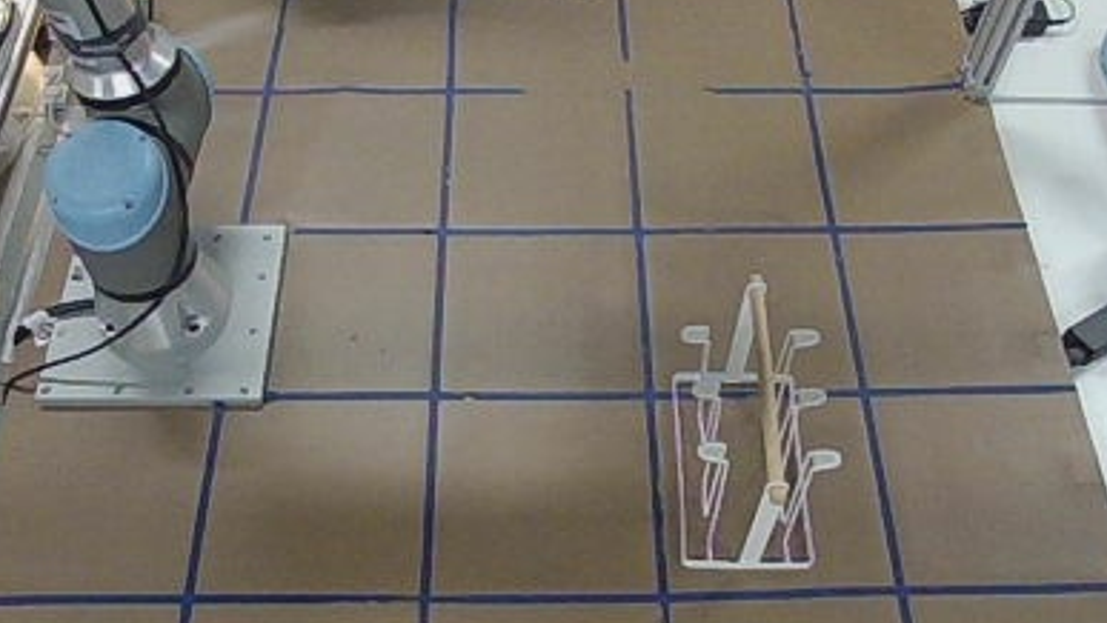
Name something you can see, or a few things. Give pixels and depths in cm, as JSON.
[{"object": "white wire cup rack", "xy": [745, 478], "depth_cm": 111.2}]
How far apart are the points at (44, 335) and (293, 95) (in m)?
0.462
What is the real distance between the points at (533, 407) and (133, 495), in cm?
43.9
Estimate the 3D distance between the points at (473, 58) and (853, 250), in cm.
58.2
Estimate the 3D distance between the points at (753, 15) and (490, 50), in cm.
37.7
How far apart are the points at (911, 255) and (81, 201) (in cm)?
92.6
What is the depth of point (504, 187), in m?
1.335
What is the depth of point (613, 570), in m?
1.076
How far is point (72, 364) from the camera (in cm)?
118.2
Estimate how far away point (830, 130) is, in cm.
138.1
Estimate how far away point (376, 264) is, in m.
1.270
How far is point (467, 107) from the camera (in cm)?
140.2
